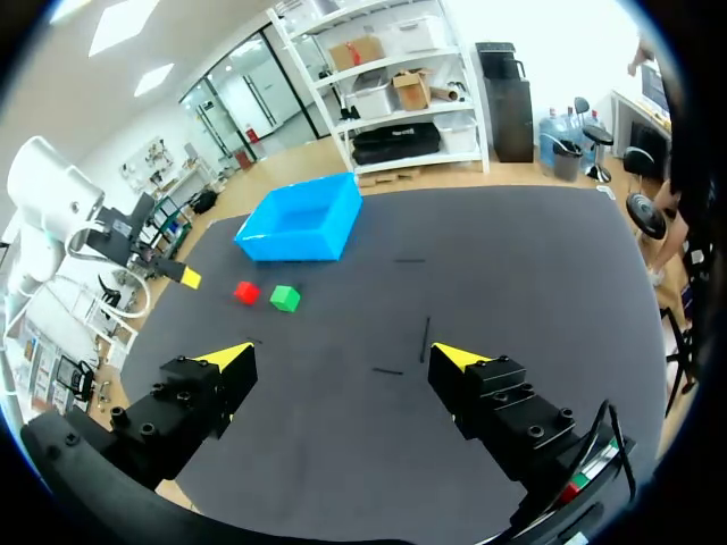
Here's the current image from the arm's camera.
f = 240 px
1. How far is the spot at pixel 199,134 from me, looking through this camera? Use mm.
3459 millimetres
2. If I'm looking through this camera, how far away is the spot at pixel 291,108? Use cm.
319.4 centimetres
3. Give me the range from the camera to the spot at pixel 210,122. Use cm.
334.6 centimetres
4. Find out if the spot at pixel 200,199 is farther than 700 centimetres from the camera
No
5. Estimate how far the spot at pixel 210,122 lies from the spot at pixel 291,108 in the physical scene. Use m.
1.678 metres
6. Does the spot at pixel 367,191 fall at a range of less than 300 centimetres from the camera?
Yes
